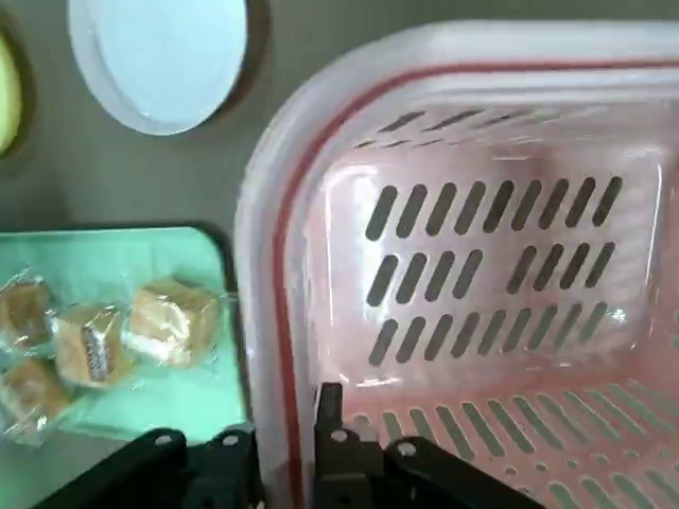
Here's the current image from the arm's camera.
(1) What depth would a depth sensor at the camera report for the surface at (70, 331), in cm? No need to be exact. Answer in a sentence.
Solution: Its depth is about 45 centimeters.
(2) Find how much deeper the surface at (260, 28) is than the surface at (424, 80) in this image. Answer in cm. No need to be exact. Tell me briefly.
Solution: Just about 27 centimeters.
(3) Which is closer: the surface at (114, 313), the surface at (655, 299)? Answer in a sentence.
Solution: It's the surface at (655, 299).
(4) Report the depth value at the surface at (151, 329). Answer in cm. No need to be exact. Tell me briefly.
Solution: Approximately 41 centimeters.
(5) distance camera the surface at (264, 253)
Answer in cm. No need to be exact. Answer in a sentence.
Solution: I'd estimate 9 centimeters.
